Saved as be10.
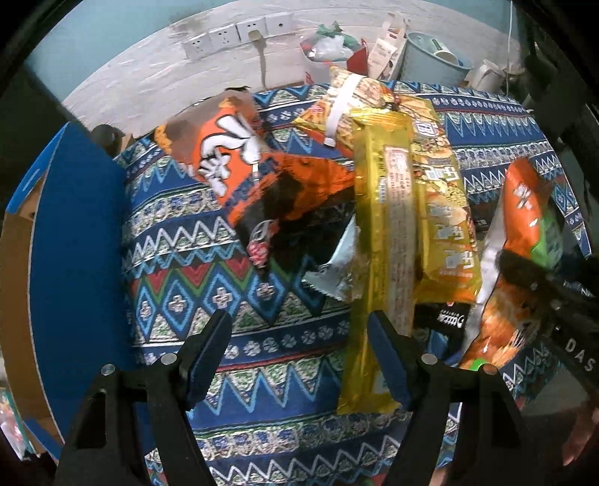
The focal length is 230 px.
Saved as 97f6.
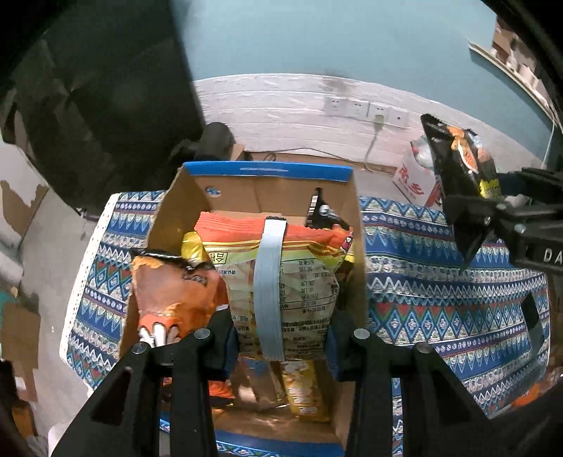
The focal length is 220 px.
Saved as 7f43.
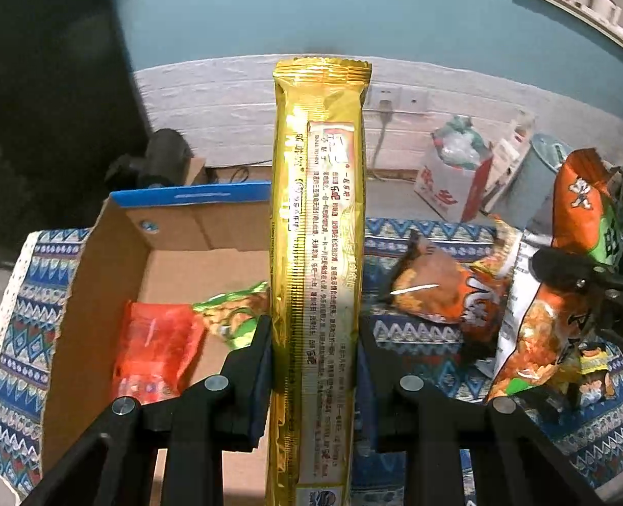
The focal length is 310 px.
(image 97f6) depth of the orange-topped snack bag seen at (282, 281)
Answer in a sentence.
The orange-topped snack bag seen at (282, 281) appears at a camera distance of 8.5 centimeters.

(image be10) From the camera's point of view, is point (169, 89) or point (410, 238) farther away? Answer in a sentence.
Measured from the camera, the farther of point (410, 238) and point (169, 89) is point (169, 89).

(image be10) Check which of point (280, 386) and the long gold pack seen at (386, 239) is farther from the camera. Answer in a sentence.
As for point (280, 386) and the long gold pack seen at (386, 239), the farther away is point (280, 386).

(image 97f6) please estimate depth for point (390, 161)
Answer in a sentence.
From where the picture was taken, point (390, 161) is about 84.4 centimeters away.

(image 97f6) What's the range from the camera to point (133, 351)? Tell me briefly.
The camera sees point (133, 351) at a depth of 5.9 centimeters.

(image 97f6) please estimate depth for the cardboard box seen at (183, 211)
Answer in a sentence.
The cardboard box seen at (183, 211) is at a depth of 27.5 centimeters.

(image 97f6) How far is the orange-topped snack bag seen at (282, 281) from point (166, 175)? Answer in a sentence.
The orange-topped snack bag seen at (282, 281) and point (166, 175) sit about 74.0 centimeters from each other.

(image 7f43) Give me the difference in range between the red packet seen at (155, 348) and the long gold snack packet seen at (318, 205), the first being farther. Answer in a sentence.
Behind the long gold snack packet seen at (318, 205), at a greater camera distance, sits the red packet seen at (155, 348), by 17.6 centimeters.

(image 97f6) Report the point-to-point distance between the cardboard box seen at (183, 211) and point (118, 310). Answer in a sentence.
Measured in 3D, the distance from the cardboard box seen at (183, 211) to point (118, 310) is 22.0 centimeters.

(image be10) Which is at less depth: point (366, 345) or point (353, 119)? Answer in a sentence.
Weighing point (366, 345) against point (353, 119) for camera distance, the nearer is point (366, 345).

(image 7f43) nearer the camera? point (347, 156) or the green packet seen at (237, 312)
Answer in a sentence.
Comparing point (347, 156) and the green packet seen at (237, 312), the smaller distance from the camera belongs to point (347, 156).

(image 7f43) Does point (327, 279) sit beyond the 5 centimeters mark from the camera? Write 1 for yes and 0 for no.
1

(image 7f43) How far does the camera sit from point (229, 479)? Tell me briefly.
The distance between the lens and point (229, 479) is 23.6 centimeters.

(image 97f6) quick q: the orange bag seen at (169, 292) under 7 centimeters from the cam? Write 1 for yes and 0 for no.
0

